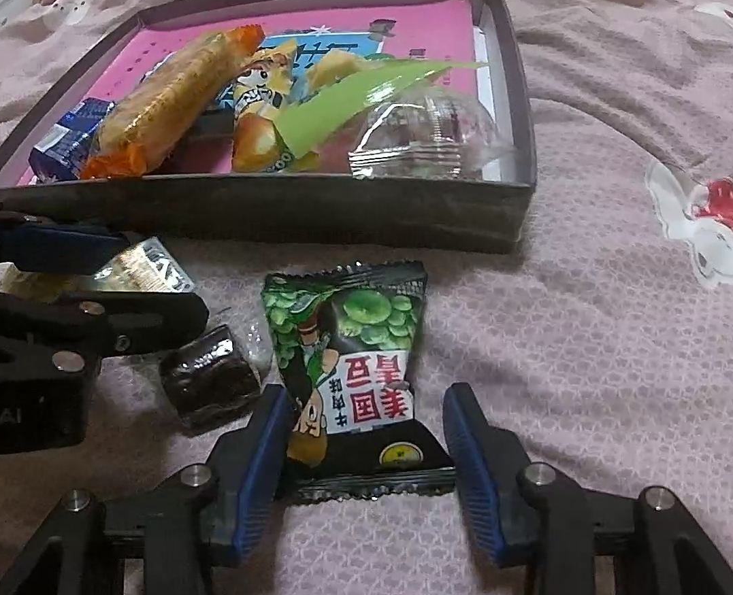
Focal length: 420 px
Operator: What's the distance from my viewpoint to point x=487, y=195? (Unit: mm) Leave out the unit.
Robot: 119
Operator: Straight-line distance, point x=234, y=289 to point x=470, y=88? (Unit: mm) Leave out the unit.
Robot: 151
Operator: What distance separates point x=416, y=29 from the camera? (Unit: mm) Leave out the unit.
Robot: 228
